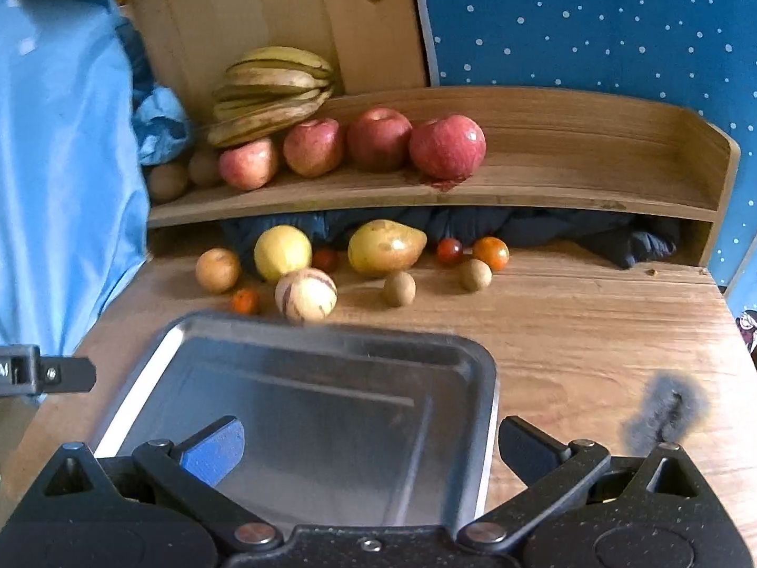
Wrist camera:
Prompt: how wide would u say the yellow pear-like fruit @ [382, 246] is
(Unit: mm)
Response: Probably around 46 millimetres.

Prompt: How long is the yellow pear-like fruit @ [382, 246] in actual size in mm?
Response: Around 69 millimetres, longest side.

Prompt: Find the distance between the metal tray and the camera. (Unit: mm)
Response: 260 millimetres, roughly.

Prompt: distance from the metal tray @ [367, 426] to the yellow pear-like fruit @ [382, 246] in mm?
Response: approx 152 millimetres

